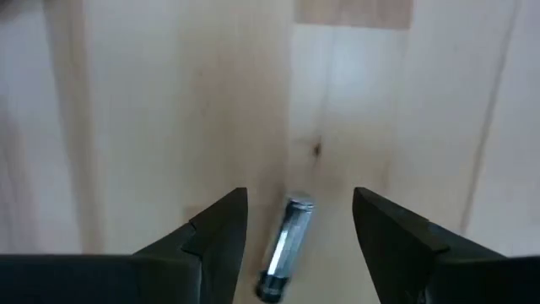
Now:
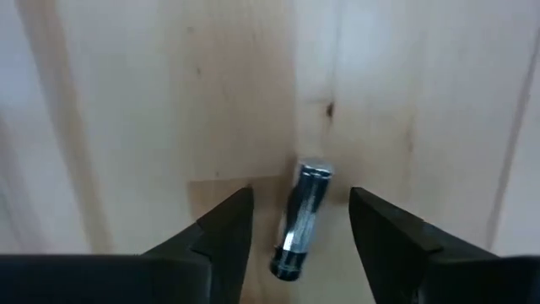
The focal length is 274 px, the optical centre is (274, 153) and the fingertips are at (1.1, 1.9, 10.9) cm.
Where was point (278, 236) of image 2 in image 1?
[264, 262]
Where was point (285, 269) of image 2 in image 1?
[268, 293]
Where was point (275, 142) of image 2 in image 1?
[266, 175]
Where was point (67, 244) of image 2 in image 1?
[61, 246]
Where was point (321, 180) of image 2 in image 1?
[306, 212]
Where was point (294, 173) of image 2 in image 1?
[281, 205]
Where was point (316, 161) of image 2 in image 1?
[303, 195]
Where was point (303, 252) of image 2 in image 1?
[286, 277]
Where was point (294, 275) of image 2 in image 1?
[276, 298]
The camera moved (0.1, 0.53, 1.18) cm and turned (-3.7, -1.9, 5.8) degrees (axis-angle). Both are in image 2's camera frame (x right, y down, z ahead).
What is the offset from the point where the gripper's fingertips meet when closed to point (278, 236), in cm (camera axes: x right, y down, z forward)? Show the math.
Same point in image 1: (264, 262)
Lens distortion: small
With the camera's turn undone = (264, 262) rotated by (3.7, 1.9, -5.8) degrees = (283, 242)
Disparity in y = 242 − 236 = 6 px, too small to triangulate
Estimated depth ≈ 11.0 cm
Right of the camera = (x − centre x) × depth ÷ focal length = (278 − 274) × 11.0 ÷ 274 = 0.2 cm
Down from the camera = (y − centre y) × depth ÷ focal length = (236 − 153) × 11.0 ÷ 274 = 3.3 cm
From the fingertips = (right, down, depth) − fingertips = (0.2, 3.3, 11.0) − (1.1, 1.9, 10.9) = (-0.9, 1.4, 0.1) cm
If I closed now, would that point be between the fingertips? maybe
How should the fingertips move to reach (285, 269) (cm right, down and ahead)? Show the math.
Same point in image 1: (268, 293)
Lens distortion: small
With the camera's turn undone = (268, 293) rotated by (3.7, 1.9, -5.8) degrees = (290, 271)
Disparity in x = 290 − 285 = 5 px, too small to triangulate
Estimated depth ≈ 10.3 cm
Right of the camera = (x − centre x) × depth ÷ focal length = (285 − 274) × 10.3 ÷ 274 = 0.4 cm
Down from the camera = (y − centre y) × depth ÷ focal length = (269 − 153) × 10.3 ÷ 274 = 4.4 cm
From the fingertips = (right, down, depth) − fingertips = (0.4, 4.4, 10.3) − (1.1, 1.9, 10.9) = (-0.7, 2.5, -0.6) cm
If I closed now, would that point be between the fingertips? no
